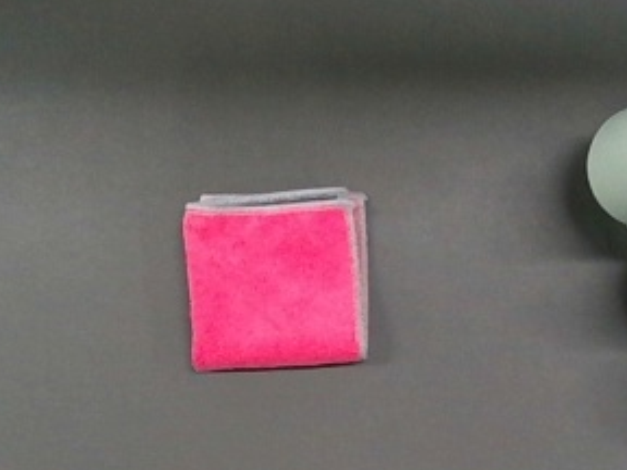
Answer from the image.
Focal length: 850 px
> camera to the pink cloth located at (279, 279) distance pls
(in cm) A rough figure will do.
58 centimeters
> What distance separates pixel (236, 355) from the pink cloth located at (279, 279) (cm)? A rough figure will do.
6 centimeters
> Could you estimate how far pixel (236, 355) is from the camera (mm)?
583 millimeters
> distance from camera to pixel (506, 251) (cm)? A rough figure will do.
59 centimeters
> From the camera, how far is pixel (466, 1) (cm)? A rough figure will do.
61 centimeters
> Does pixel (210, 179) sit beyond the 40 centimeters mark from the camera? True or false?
True
